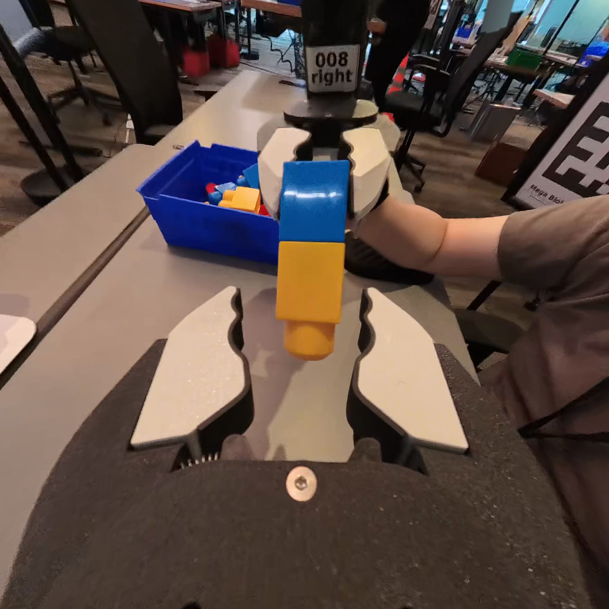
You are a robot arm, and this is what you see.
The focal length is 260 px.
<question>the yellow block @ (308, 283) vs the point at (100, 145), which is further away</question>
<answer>point at (100, 145)</answer>
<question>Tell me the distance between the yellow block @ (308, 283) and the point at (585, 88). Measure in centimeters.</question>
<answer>83</answer>
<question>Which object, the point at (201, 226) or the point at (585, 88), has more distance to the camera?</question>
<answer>point at (585, 88)</answer>
